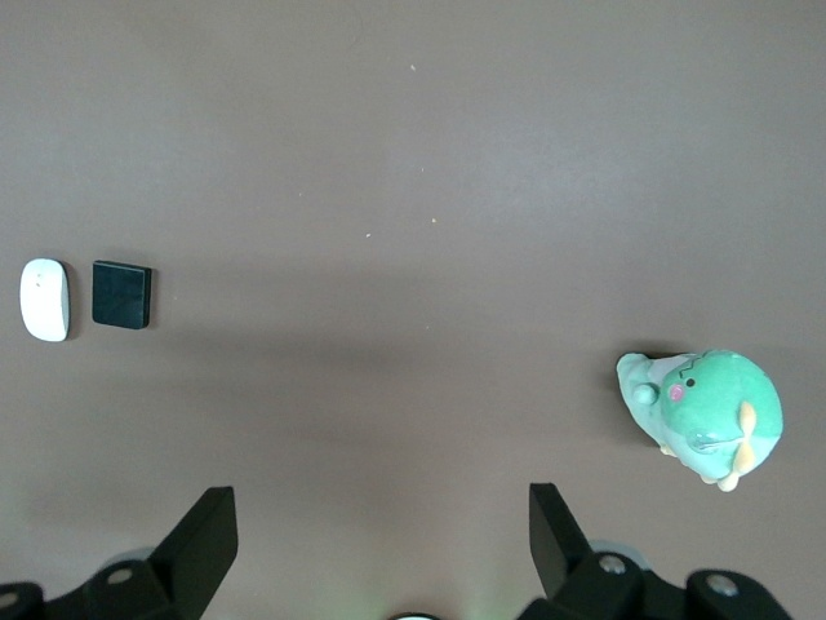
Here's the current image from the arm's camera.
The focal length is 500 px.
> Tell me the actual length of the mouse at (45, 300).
About 112 mm
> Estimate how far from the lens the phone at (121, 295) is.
About 650 mm
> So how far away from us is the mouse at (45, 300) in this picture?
About 665 mm
